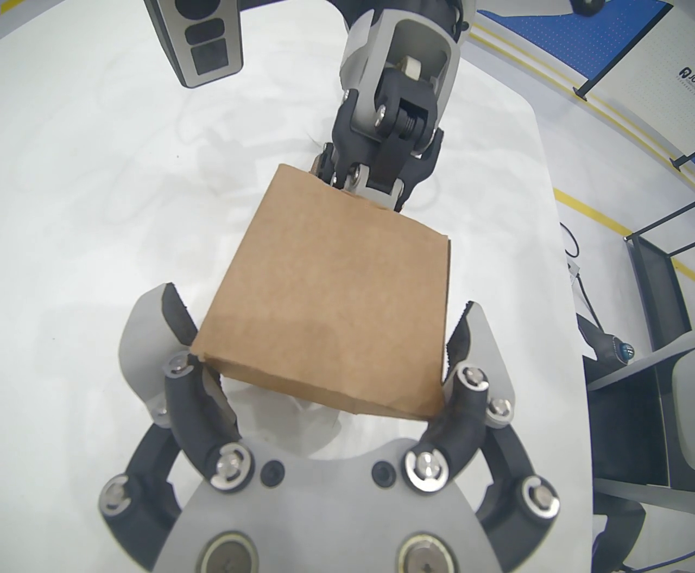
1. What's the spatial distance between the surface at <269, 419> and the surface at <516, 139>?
roughly 18.1 in
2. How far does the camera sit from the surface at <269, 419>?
roughly 5.6 in
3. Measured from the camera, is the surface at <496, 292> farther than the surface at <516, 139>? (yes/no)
no
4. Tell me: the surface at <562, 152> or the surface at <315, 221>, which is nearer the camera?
the surface at <315, 221>
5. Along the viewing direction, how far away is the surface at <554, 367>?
roughly 8.6 in
